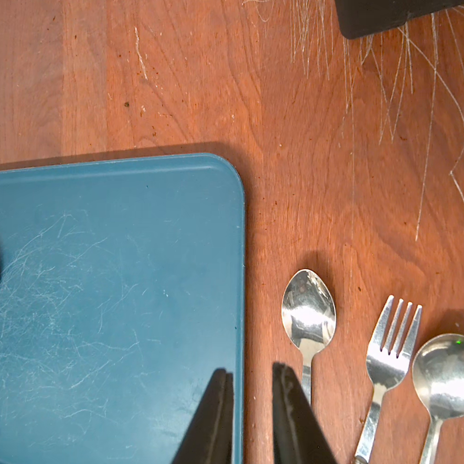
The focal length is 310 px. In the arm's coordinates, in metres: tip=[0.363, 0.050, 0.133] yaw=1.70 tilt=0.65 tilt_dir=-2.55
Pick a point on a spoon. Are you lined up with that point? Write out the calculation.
Spoon: pixel (308, 306)
Where the gripper would land if lowered vertically: (260, 388)
Gap right in the image: about -0.004 m
Gap up in the image: about 0.007 m
Image right, in the arm's axes = (cos(yaw), sin(yaw)) = (cos(1.70), sin(1.70)) = (-0.129, 0.992)
Image up, in the arm's axes = (-sin(yaw), cos(yaw)) = (-0.992, -0.129)
Move = gap right * image right + gap up * image up = -0.004 * (-0.129, 0.992) + 0.007 * (-0.992, -0.129) = (-0.006, -0.005) m
New position = tip + move = (0.363, 0.050) + (-0.006, -0.005) = (0.357, 0.045) m
Distance to move = sqrt((-0.006)^2 + (-0.005)^2) = 0.008 m
Lined up (within 0.02 m)? 0.008 < 0.02, so yes
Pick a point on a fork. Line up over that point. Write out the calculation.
Fork: pixel (389, 358)
Where the gripper would land if lowered vertically: (260, 388)
Gap right in the image: about 0.042 m
Gap up in the image: about -0.022 m (measured in the arm's xy plane; from this camera angle, the point appears above the landing spot)
Image right, in the arm's axes = (cos(yaw), sin(yaw)) = (cos(1.70), sin(1.70)) = (-0.129, 0.992)
Image up, in the arm's axes = (-sin(yaw), cos(yaw)) = (-0.992, -0.129)
Move = gap right * image right + gap up * image up = 0.042 * (-0.129, 0.992) + (-0.022) * (-0.992, -0.129) = (0.016, 0.045) m
New position = tip + move = (0.363, 0.050) + (0.016, 0.045) = (0.379, 0.095) m
Distance to move = sqrt(0.016^2 + 0.045^2) = 0.048 m
Lined up before moving (within 0.02 m)? 0.048 >= 0.02, so no
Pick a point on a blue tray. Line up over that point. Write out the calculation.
Blue tray: pixel (113, 242)
Where the gripper would land if lowered vertically: (260, 388)
Gap right in the image: about -0.174 m
Gap up in the image: about 0.045 m
Image right, in the arm's axes = (cos(yaw), sin(yaw)) = (cos(1.70), sin(1.70)) = (-0.129, 0.992)
Image up, in the arm's axes = (-sin(yaw), cos(yaw)) = (-0.992, -0.129)
Move = gap right * image right + gap up * image up = -0.174 * (-0.129, 0.992) + 0.045 * (-0.992, -0.129) = (-0.022, -0.178) m
New position = tip + move = (0.363, 0.050) + (-0.022, -0.178) = (0.341, -0.128) m
Distance to move = sqrt((-0.022)^2 + (-0.178)^2) = 0.179 m
Lined up before moving (within 0.02 m)? 0.179 >= 0.02, so no
